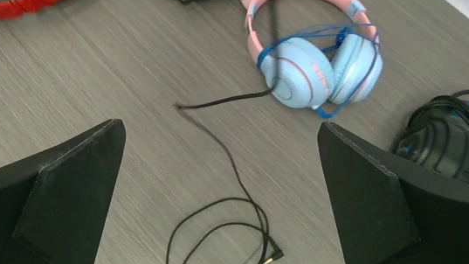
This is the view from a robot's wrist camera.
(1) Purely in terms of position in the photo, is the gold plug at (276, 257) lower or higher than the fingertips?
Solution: lower
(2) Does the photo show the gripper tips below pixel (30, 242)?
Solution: no
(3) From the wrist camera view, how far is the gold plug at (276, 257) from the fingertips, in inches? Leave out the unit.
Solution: 11.4
